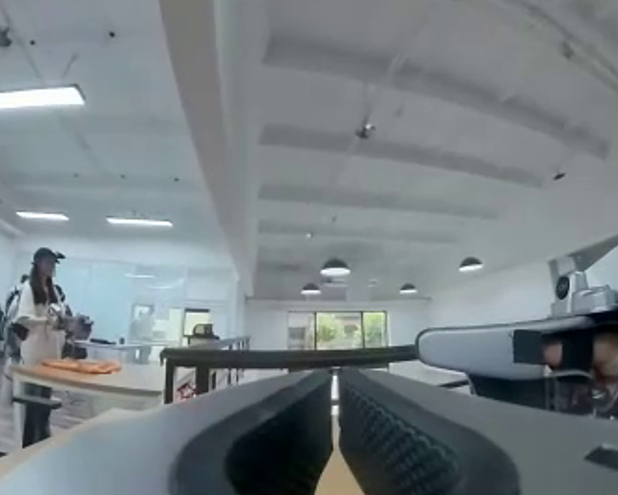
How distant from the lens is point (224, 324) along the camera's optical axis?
604.2 centimetres

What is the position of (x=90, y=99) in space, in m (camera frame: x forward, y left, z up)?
(3.074, 3.034, 1.942)

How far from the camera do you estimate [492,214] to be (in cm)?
640.5

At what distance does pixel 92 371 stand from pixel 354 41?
3.659 meters

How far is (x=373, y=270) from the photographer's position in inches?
305.31

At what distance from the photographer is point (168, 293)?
19.271 feet

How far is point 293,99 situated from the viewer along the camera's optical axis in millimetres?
3361

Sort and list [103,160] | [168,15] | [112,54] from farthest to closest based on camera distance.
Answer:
[103,160]
[112,54]
[168,15]

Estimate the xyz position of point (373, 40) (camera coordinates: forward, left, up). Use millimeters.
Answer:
(2418, -628, 2145)

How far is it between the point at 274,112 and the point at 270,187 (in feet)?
6.843

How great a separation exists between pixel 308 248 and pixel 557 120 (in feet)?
20.640

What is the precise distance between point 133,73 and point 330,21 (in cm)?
240.9

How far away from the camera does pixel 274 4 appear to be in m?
2.062

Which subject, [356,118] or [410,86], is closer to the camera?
[410,86]

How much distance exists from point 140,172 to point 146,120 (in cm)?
157.0

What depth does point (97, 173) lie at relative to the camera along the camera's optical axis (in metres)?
4.783

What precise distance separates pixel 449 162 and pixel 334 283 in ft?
14.762

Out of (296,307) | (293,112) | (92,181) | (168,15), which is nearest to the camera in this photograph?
(168,15)

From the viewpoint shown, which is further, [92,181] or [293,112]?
[92,181]

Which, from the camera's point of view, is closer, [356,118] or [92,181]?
[356,118]

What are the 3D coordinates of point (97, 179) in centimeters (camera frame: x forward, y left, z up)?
(497.6, 430.4, 129.8)

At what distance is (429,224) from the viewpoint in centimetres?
667.8

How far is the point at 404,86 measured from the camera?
2832 millimetres
